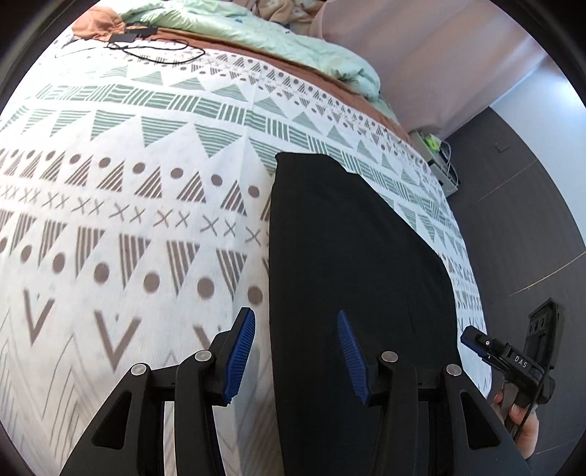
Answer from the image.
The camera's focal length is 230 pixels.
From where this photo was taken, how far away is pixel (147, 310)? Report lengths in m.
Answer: 0.137 meters or so.
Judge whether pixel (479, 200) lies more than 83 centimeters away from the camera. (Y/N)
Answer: Y.
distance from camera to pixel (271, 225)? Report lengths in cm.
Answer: 22.3 centimeters, roughly.
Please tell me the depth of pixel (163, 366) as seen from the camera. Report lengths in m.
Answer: The camera is 0.126 meters from pixel (163, 366).
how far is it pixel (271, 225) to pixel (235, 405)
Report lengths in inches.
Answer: approx 6.6 inches
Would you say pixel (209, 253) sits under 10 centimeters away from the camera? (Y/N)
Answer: N.
